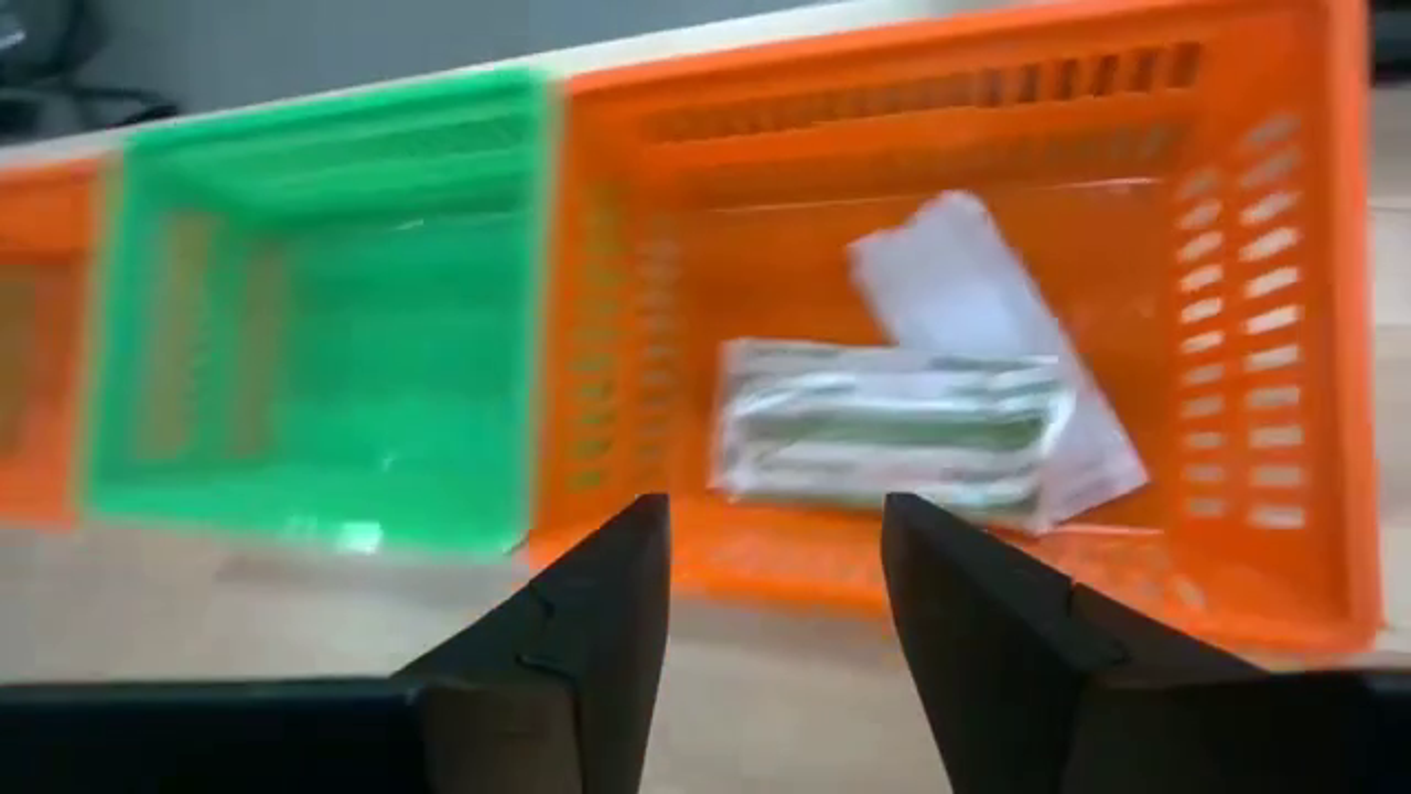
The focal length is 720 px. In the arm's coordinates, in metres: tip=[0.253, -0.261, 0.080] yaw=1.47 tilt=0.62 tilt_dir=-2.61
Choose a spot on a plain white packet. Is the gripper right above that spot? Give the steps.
Plain white packet: at (942, 279)
Spot straight below the gripper: (885, 506)
Error right in the picture ~ 0.017 m
Error up in the picture ~ 0.056 m
Picture right, in the arm's axes = (cos(yaw), sin(yaw)) = (cos(1.47), sin(1.47)) = (0.101, 0.995)
Picture up, in the arm's axes = (-sin(yaw), cos(yaw)) = (-0.995, 0.101)
Move = error right * picture right + error up * picture up = 0.017 * (0.101, 0.995) + 0.056 * (-0.995, 0.101) = (-0.054, 0.023) m
Goal = tip + move = (0.253, -0.261) + (-0.054, 0.023) = (0.199, -0.238) m
Distance to move = sqrt((-0.054)**2 + 0.023**2) = 0.059 m
Lined up (within 0.02 m)? 0.059 >= 0.02, so no
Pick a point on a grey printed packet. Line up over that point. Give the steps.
Grey printed packet: at (849, 422)
Spot straight below the gripper: (885, 506)
Error right in the picture ~ -0.006 m
Error up in the picture ~ 0.021 m
Picture right, in the arm's axes = (cos(yaw), sin(yaw)) = (cos(1.47), sin(1.47)) = (0.101, 0.995)
Picture up, in the arm's axes = (-sin(yaw), cos(yaw)) = (-0.995, 0.101)
Move = error right * picture right + error up * picture up = -0.006 * (0.101, 0.995) + 0.021 * (-0.995, 0.101) = (-0.022, -0.004) m
Goal = tip + move = (0.253, -0.261) + (-0.022, -0.004) = (0.231, -0.265) m
Distance to move = sqrt((-0.022)**2 + (-0.004)**2) = 0.022 m
Already lined up (within 0.02 m)? 0.022 >= 0.02, so no
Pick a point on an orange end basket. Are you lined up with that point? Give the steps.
Orange end basket: at (47, 195)
Spot straight below the gripper: (885, 506)
Error right in the picture ~ -0.269 m
Error up in the picture ~ 0.103 m
Picture right, in the arm's axes = (cos(yaw), sin(yaw)) = (cos(1.47), sin(1.47)) = (0.101, 0.995)
Picture up, in the arm's axes = (-sin(yaw), cos(yaw)) = (-0.995, 0.101)
Move = error right * picture right + error up * picture up = -0.269 * (0.101, 0.995) + 0.103 * (-0.995, 0.101) = (-0.130, -0.257) m
Goal = tip + move = (0.253, -0.261) + (-0.130, -0.257) = (0.123, -0.518) m
Distance to move = sqrt((-0.130)**2 + (-0.257)**2) = 0.288 m
Lined up (within 0.02 m)? 0.288 >= 0.02, so no
